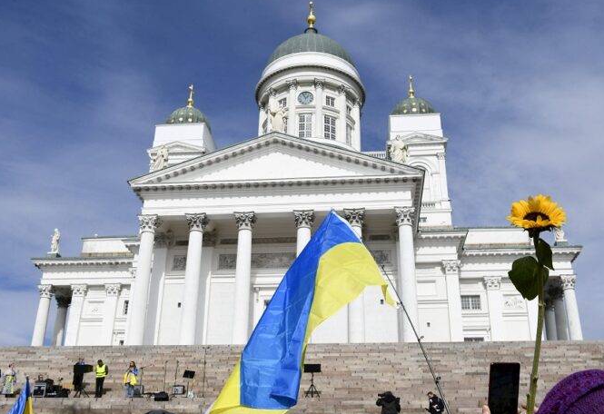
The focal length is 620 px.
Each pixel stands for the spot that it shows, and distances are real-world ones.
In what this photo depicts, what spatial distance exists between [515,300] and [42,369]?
33284 millimetres

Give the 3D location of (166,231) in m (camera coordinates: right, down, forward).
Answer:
(-8.11, 1.44, 37.15)

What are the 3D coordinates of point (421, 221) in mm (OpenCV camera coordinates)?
(9710, 1137, 49654)

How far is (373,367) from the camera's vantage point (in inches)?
880

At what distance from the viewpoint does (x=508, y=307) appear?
44413mm

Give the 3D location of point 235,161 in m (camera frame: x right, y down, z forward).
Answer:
(-3.86, -2.68, 36.11)

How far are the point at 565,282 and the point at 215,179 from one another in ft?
91.9

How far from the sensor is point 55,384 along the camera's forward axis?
840 inches

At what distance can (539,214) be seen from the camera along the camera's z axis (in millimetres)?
3038

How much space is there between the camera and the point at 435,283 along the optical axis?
42.0 m

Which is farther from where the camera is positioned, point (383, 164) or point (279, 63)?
point (279, 63)

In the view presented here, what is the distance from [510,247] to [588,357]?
83.4 feet

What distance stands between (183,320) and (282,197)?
8698 millimetres

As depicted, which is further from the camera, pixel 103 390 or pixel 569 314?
pixel 569 314

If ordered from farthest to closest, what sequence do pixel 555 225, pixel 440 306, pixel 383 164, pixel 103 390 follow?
pixel 440 306, pixel 383 164, pixel 103 390, pixel 555 225

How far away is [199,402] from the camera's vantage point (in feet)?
56.8

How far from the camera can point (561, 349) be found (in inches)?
914

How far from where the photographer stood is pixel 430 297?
135ft

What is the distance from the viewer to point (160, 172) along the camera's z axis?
35.5 m

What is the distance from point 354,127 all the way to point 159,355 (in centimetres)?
3356

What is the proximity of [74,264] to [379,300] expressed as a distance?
27.9m

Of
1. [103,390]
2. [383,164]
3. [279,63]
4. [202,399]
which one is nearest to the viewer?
[202,399]
